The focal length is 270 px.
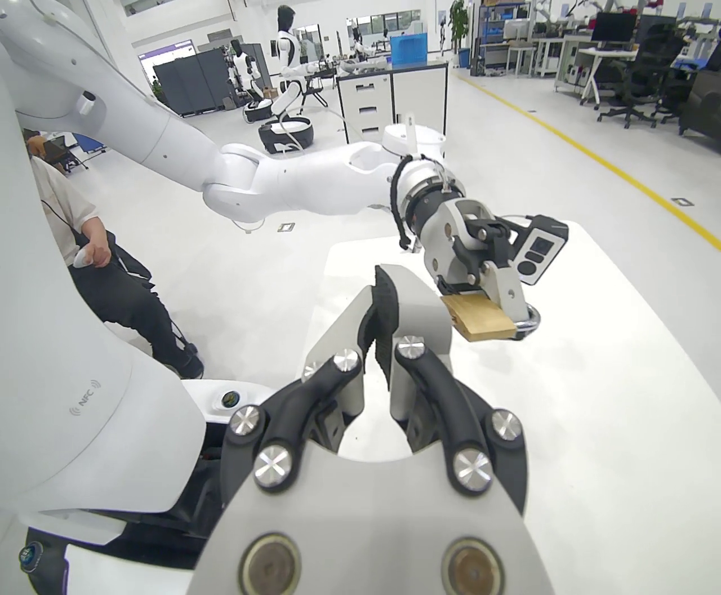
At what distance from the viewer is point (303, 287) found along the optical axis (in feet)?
5.31

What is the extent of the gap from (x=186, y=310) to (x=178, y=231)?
1346mm

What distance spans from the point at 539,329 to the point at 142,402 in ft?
1.94

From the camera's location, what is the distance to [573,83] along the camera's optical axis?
4.13m

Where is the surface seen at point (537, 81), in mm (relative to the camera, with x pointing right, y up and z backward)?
(3503, 4078, -5000)

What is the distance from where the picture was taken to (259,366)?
4.118 ft

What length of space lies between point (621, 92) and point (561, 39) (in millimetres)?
2101

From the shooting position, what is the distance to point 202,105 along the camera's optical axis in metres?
5.11

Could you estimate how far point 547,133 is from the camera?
298.0 centimetres

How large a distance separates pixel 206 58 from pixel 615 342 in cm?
687.9

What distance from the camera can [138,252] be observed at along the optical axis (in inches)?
93.62

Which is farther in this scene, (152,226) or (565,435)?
(152,226)

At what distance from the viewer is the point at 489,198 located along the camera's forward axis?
6.919 ft

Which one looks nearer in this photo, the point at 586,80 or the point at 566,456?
the point at 566,456

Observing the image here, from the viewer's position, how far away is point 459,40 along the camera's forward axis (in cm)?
507.0

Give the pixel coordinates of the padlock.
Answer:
(481, 322)

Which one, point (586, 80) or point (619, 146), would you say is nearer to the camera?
point (619, 146)

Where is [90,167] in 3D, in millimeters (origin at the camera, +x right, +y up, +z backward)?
(-4863, 2112, -4308)
